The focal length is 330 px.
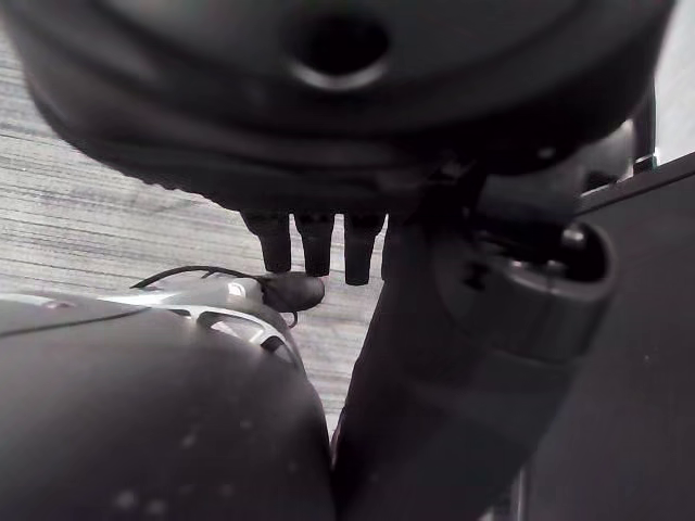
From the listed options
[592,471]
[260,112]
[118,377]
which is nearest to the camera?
[260,112]

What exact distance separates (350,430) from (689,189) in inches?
11.98

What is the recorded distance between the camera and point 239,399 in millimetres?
80

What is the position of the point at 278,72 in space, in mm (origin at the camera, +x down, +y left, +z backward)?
(-26, 9, -42)

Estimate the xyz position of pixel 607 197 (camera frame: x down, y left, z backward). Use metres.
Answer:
(-0.070, -0.241, -0.302)

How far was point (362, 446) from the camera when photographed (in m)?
0.074

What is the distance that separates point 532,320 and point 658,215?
0.980ft

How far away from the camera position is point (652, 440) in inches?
9.27

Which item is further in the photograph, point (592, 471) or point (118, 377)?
point (592, 471)

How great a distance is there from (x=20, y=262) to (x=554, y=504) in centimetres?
79.2

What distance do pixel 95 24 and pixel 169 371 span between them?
2.58 inches

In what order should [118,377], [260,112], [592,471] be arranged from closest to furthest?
[260,112] < [118,377] < [592,471]

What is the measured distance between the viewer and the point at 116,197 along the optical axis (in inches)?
21.73

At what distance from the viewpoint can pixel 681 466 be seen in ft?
0.700

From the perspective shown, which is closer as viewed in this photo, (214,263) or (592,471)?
(592,471)

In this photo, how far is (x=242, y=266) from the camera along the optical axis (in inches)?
22.60

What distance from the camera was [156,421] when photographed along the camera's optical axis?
62 mm

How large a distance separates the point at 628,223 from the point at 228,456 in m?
0.346

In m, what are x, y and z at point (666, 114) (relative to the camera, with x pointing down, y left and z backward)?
(-0.352, -0.710, -0.714)

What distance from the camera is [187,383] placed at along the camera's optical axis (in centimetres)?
7.5

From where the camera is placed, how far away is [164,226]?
559 mm

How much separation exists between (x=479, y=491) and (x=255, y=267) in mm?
550
